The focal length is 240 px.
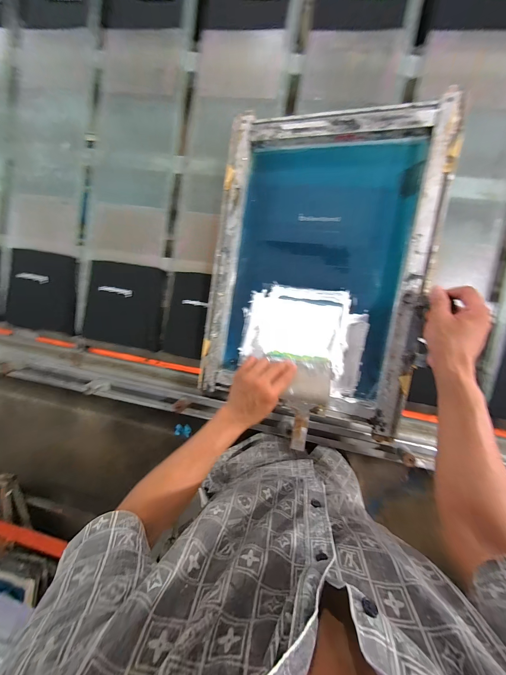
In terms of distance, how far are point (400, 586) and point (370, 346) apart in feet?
1.040

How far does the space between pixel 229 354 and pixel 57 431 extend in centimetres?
155.0

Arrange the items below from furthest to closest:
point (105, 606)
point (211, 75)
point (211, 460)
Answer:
point (211, 75) > point (211, 460) > point (105, 606)

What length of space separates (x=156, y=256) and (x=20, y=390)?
1.897 m

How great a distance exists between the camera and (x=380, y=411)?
0.419 meters

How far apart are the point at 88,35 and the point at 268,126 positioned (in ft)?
1.571

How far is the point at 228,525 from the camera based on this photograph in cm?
26.6

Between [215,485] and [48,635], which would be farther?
[215,485]

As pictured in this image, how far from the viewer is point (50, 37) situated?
0.551m

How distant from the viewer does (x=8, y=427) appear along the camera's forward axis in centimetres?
169.8

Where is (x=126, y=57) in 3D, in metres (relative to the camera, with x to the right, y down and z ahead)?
(-0.274, -0.607, 0.520)

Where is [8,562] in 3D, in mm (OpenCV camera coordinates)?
(-1181, 1082, 1153)

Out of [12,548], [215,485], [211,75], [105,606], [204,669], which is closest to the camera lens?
[204,669]

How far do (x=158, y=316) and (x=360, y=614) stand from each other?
556 mm

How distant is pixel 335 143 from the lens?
16.80 inches

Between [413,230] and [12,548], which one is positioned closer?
[413,230]

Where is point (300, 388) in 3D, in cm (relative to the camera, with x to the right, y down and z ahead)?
(7.7, 8.2, 38.8)

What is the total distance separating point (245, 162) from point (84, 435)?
162.5 cm

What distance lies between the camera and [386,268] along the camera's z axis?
42.4cm

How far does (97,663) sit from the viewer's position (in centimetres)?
14.5

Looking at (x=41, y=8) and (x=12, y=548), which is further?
(x=12, y=548)

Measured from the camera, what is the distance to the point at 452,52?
431mm

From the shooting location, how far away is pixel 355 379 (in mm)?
452
